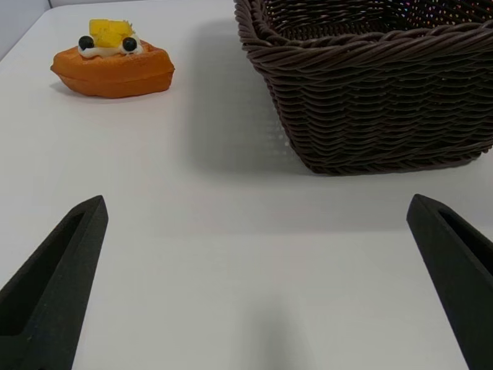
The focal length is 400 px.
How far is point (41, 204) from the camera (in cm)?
27.7
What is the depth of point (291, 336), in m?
0.196
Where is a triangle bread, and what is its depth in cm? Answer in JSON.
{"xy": [111, 62], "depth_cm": 34.8}
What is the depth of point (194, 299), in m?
0.215
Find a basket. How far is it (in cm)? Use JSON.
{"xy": [405, 116], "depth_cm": 23.2}
